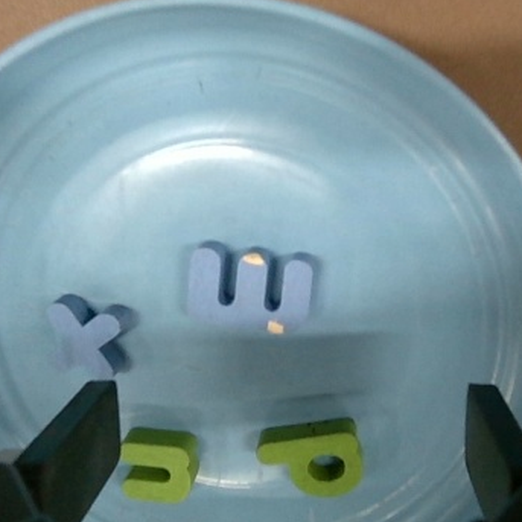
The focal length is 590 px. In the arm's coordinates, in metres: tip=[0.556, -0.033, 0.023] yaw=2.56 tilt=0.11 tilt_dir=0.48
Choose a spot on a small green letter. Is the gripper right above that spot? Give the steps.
Small green letter: at (318, 452)
Where the gripper would land: (300, 375)
Offset right in the image ≈ 0.006 m
Offset up in the image ≈ -0.024 m
Image right, in the arm's axes = (cos(yaw), sin(yaw)) = (cos(2.56), sin(2.56)) = (-0.836, 0.549)
Image up, in the arm's axes = (-sin(yaw), cos(yaw)) = (-0.549, -0.836)
Move = offset right × image right + offset up × image up = 0.006 × (-0.836, 0.549) + (-0.024) × (-0.549, -0.836) = (0.008, 0.023) m
Goal = tip + move = (0.556, -0.033) + (0.008, 0.023) = (0.564, -0.010) m
Length of the move = √(0.008² + 0.023²) = 0.024 m
Lined up (within 0.02 m)? 0.024 ≥ 0.02, so no
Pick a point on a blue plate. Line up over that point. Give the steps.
Blue plate: at (152, 127)
Where the gripper would land: (300, 375)
Offset right in the image ≈ -0.041 m
Offset up in the image ≈ 0.080 m
Image right, in the arm's axes = (cos(yaw), sin(yaw)) = (cos(2.56), sin(2.56)) = (-0.836, 0.549)
Image up, in the arm's axes = (-sin(yaw), cos(yaw)) = (-0.549, -0.836)
Move = offset right × image right + offset up × image up = -0.041 × (-0.836, 0.549) + 0.080 × (-0.549, -0.836) = (-0.010, -0.089) m
Goal = tip + move = (0.556, -0.033) + (-0.010, -0.089) = (0.546, -0.122) m
Length of the move = √((-0.010)² + (-0.089)²) = 0.090 m
Lined up already (within 0.02 m)? 0.090 ≥ 0.02, so no
